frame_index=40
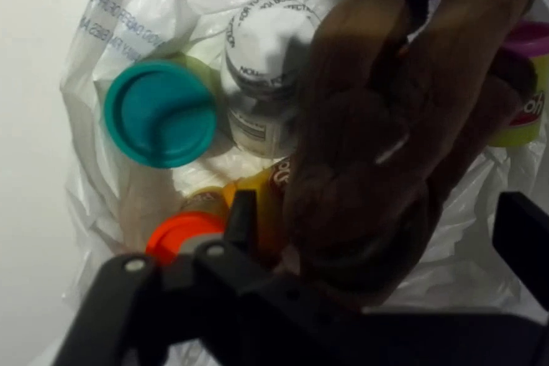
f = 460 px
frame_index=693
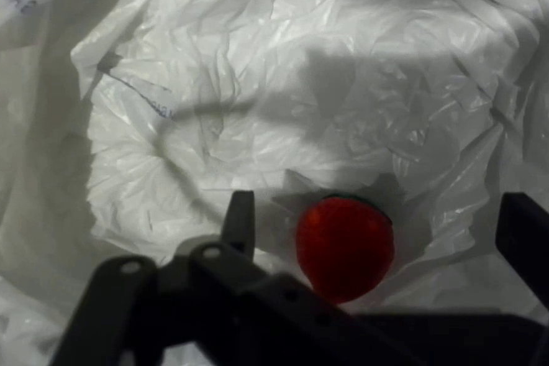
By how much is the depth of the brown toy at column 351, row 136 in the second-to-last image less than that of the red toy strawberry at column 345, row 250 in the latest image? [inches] 1.9 inches.
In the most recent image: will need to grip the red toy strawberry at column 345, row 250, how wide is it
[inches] Around 1.8 inches.
